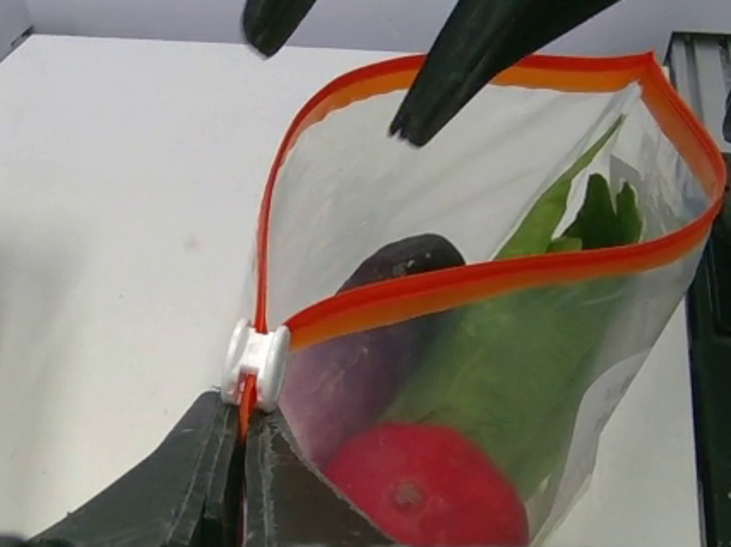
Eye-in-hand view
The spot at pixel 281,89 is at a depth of 744 mm.
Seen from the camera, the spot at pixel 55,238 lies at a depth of 579 mm.
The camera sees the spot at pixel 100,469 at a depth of 419 mm.
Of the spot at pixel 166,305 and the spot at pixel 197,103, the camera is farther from the spot at pixel 197,103.
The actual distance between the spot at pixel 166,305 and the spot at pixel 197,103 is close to 283 mm.
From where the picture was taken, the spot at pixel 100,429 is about 440 mm away.
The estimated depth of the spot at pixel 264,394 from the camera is 128 mm.
